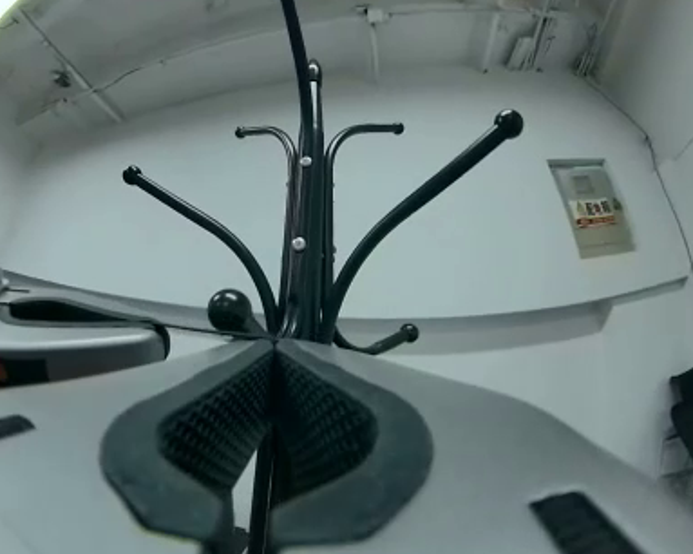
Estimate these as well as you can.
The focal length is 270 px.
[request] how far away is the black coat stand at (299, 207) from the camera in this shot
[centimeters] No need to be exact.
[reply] Maybe 26 centimeters.
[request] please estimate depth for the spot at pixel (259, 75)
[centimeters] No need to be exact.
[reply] About 150 centimeters from the camera.
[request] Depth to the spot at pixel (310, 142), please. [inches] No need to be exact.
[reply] I'd estimate 11 inches.
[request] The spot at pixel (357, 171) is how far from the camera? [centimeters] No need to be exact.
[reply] Somewhere near 136 centimeters.
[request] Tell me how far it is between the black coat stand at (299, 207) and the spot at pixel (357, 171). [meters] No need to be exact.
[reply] Looks like 1.21 meters.
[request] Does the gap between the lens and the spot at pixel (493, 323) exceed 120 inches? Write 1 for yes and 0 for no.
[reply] 0
